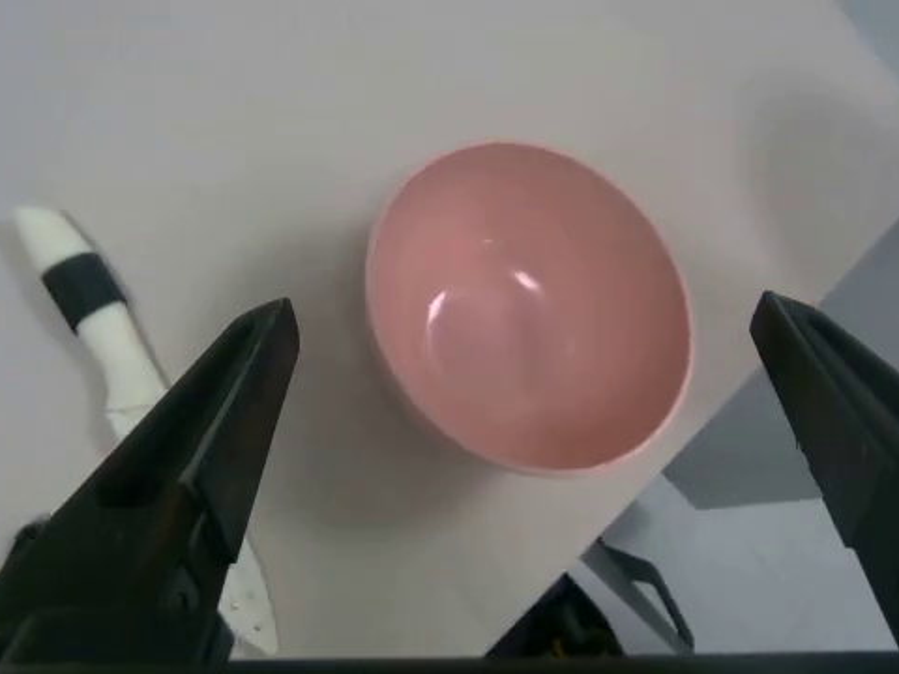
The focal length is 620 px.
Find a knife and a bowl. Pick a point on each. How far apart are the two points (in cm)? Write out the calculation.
Knife: at (92, 321), depth ≈ 24.5 cm
Bowl: at (530, 307), depth ≈ 32.2 cm
Offset across the image ≈ 18.2 cm
Depth offset = 32.2 - 24.5 = 7.7 cm
Straight-line distance = √(offset across the image² + depth offset²) = √(18.2² + 7.7²) = 19.8 cm
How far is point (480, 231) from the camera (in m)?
0.305
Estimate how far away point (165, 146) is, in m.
0.292
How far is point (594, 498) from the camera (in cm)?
31.8
